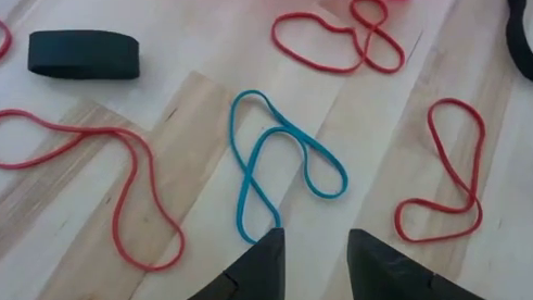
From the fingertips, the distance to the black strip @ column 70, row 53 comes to 0.171 m.
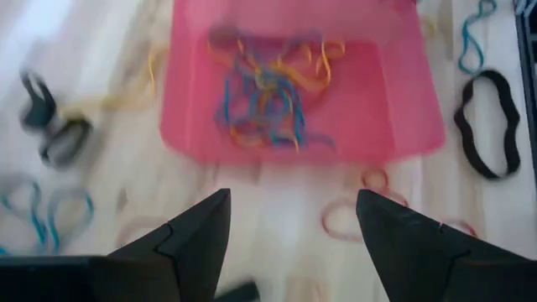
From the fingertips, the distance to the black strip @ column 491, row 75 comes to 0.388 m.
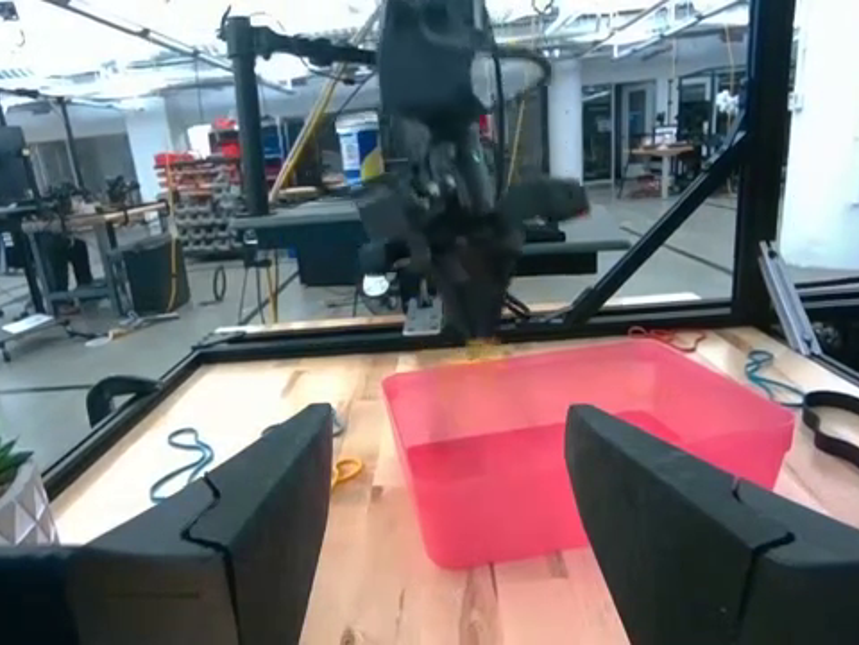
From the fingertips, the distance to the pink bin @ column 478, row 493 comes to 0.223 m.
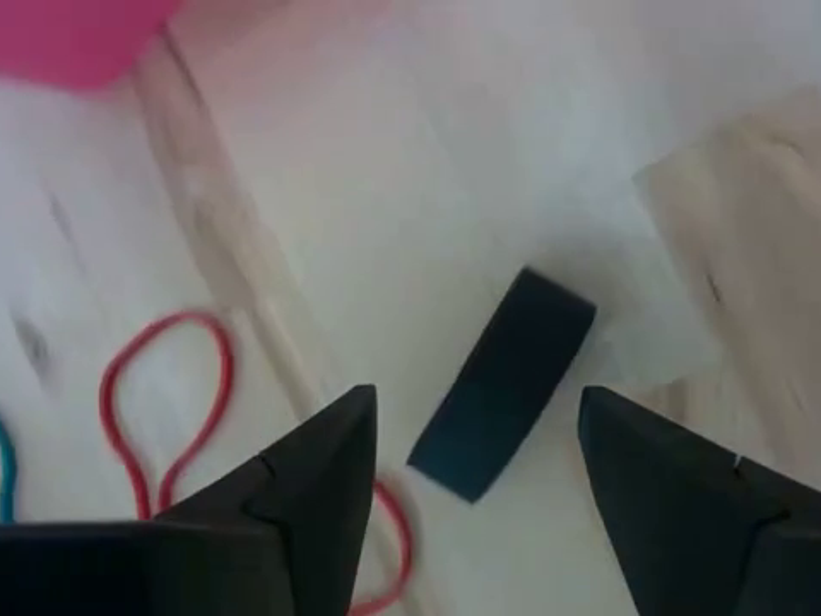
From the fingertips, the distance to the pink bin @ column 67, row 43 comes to 0.131 m.
